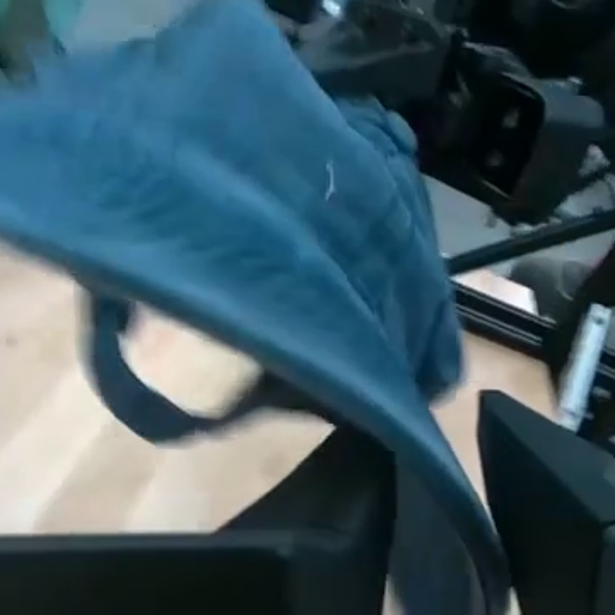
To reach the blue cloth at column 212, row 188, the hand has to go left.
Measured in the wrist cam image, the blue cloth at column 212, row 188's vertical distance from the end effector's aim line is 44 mm up.
